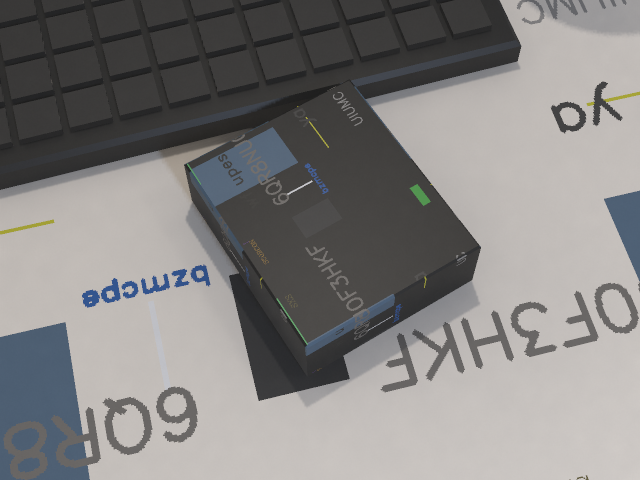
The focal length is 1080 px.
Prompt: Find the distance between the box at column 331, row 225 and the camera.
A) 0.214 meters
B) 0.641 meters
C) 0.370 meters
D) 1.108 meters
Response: C

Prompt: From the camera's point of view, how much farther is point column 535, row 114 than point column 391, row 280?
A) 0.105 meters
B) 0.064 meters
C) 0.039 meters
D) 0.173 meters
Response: B

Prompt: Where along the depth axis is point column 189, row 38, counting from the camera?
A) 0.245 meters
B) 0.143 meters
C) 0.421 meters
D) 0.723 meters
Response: C

